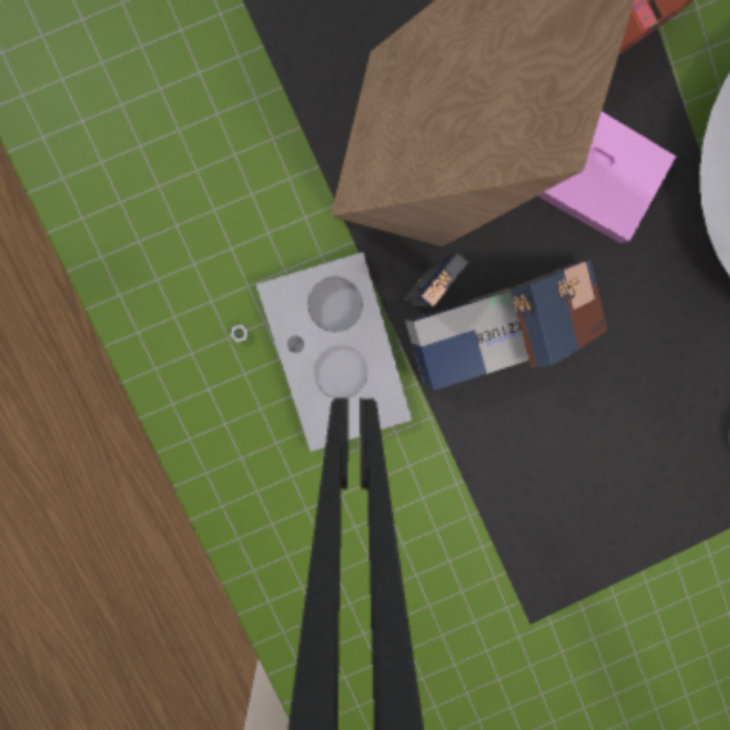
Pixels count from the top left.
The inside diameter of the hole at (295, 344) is 1.1 centimetres.
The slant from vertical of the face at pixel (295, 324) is 90°.
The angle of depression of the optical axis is 82°.
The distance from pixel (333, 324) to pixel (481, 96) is 15.5 centimetres.
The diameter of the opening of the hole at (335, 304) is 3.4 centimetres.
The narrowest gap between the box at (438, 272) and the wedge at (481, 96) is 1.1 centimetres.
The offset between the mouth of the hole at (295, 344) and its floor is 0.7 centimetres.
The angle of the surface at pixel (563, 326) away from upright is 55°.
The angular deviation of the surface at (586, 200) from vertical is 89°.
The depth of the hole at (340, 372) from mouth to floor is 0.4 centimetres.
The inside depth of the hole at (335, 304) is 1.0 centimetres.
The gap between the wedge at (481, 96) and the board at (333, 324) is 1.8 centimetres.
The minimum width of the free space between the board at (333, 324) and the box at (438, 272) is 1.8 centimetres.
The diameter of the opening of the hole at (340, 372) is 3.4 centimetres.
